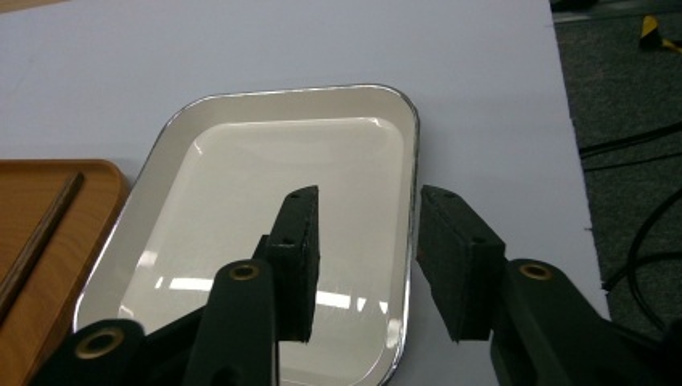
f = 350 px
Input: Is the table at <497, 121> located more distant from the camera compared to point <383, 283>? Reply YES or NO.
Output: YES.
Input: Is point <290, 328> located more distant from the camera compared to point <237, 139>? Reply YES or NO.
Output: NO.
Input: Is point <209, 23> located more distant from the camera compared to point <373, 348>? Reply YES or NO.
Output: YES.
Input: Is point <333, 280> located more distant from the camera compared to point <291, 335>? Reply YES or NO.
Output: YES.
